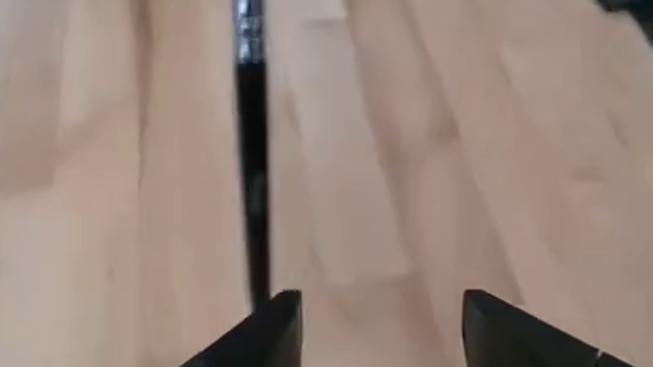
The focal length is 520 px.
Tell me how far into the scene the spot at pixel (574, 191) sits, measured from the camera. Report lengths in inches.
10.9 in
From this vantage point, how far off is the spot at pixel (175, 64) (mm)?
326 mm
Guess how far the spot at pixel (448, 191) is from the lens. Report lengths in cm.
27.7 cm
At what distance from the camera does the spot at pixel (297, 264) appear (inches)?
10.0 in
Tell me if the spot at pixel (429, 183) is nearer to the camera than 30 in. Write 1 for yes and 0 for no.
1
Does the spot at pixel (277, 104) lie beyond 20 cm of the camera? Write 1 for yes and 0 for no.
1
